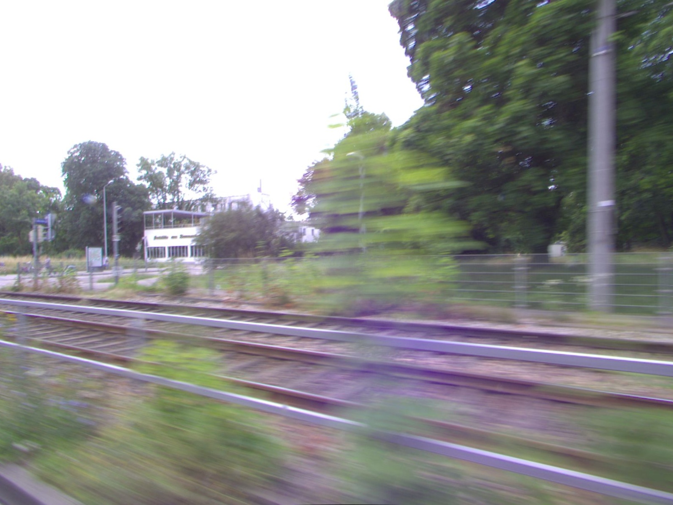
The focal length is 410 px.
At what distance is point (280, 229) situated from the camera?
2436 cm

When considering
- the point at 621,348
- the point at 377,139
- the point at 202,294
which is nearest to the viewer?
the point at 377,139

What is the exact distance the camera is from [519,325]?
28.0 feet

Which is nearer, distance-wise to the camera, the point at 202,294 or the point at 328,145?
the point at 328,145

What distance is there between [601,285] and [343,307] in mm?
5630

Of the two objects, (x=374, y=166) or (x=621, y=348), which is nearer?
(x=374, y=166)

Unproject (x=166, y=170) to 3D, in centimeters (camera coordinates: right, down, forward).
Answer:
(-2891, -1334, 7115)

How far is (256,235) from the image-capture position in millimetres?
22076

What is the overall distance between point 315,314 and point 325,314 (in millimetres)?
326

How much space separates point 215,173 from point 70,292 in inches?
2443

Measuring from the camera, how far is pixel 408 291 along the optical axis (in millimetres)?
2124

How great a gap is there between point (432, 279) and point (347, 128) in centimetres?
86

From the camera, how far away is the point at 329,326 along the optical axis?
9201 millimetres

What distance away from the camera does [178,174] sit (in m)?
72.8

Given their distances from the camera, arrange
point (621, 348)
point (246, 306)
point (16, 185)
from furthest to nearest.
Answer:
point (16, 185) → point (246, 306) → point (621, 348)

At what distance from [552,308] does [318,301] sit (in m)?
6.02

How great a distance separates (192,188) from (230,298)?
68998mm

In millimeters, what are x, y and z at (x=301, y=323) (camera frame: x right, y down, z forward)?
(-809, 1604, 9695)

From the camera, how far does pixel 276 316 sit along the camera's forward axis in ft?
33.4

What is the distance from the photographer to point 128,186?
63131 millimetres

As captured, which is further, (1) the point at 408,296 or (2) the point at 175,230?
(2) the point at 175,230

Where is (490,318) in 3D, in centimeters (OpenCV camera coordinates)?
(334, 138, 886)

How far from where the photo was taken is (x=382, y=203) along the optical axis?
78.8 inches
